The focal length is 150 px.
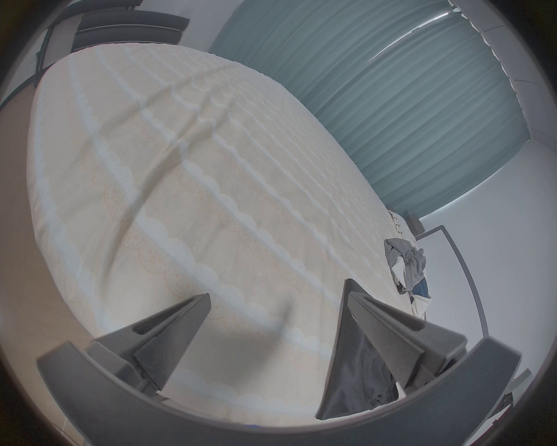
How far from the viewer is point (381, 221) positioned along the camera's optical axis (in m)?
0.735

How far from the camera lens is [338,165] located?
1.971ft

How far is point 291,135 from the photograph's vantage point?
0.400m

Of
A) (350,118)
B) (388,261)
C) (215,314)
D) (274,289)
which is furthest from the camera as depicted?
(350,118)

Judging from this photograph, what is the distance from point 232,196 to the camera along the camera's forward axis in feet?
0.558

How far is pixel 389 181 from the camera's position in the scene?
1.339 meters

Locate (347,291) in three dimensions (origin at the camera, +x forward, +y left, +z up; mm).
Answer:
(223, -117, -114)

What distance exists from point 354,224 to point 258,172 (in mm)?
315

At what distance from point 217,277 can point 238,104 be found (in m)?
0.360

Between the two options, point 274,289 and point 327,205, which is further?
point 327,205

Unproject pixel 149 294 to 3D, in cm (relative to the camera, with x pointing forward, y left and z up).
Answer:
(7.9, 8.9, -5.0)

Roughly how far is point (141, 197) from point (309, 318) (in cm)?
21.2

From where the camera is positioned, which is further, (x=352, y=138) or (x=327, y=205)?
(x=352, y=138)

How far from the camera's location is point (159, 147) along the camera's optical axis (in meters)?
0.127

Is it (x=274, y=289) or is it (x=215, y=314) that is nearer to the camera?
(x=215, y=314)

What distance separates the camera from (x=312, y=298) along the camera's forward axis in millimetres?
177

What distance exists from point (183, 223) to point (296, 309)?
14.7 centimetres

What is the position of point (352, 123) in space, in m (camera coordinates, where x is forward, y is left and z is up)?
(1.199, -0.729, 0.960)

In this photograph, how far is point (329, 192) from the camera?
1.206 feet

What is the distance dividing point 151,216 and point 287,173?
0.232 meters

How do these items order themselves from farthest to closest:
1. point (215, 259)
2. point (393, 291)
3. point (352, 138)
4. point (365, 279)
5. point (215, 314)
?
point (352, 138) → point (393, 291) → point (365, 279) → point (215, 259) → point (215, 314)

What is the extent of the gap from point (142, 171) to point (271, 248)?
0.156 m

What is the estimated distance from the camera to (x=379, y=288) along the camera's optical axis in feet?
1.087
